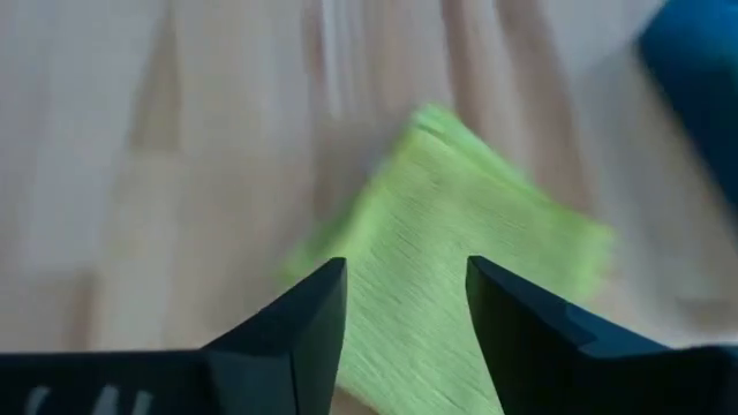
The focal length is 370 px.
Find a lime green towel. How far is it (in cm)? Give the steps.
Position in the image: (450, 206)
Edge pixels: (351, 394), (518, 173)
Size in the image = √((518 - 351)² + (394 - 173)²) = 277 px
Actual size ≈ 16.9 cm
Distance from the camera = focal length · actual size / size in the image = 370 · 16.9 / 277 = 22.6 cm
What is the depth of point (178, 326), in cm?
20.3
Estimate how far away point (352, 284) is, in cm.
21.6
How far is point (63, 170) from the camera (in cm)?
22.0
